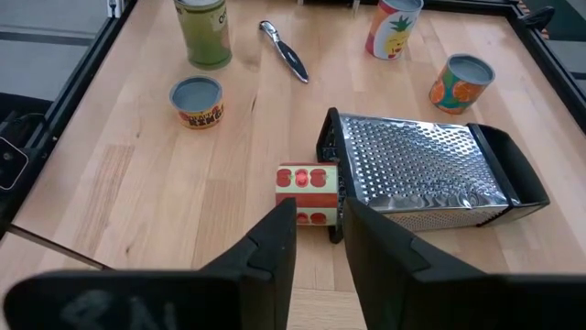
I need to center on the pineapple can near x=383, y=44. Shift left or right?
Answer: right
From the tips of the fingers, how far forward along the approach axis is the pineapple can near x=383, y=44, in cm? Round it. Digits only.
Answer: 41
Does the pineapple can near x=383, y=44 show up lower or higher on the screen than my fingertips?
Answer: higher
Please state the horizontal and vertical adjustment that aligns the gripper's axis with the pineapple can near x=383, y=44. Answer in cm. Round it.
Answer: 13 to the right; 7 up
